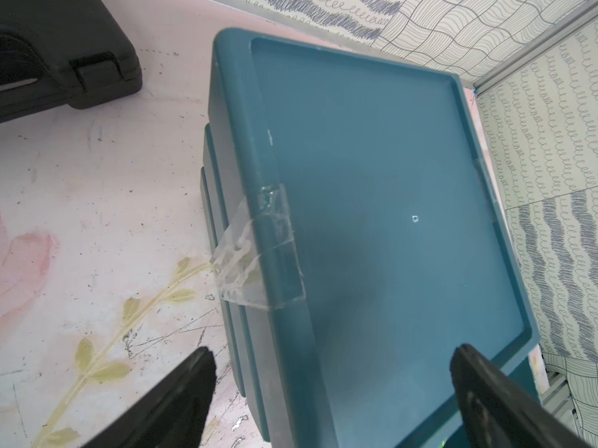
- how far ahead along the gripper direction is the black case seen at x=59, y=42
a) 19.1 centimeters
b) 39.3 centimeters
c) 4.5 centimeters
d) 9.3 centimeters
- a) 19.1 centimeters
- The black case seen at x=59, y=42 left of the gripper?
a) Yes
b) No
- a) Yes
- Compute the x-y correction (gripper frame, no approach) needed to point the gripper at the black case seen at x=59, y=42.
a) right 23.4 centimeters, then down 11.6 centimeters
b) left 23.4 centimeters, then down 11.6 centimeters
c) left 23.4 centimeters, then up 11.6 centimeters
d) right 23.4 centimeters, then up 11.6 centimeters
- c) left 23.4 centimeters, then up 11.6 centimeters
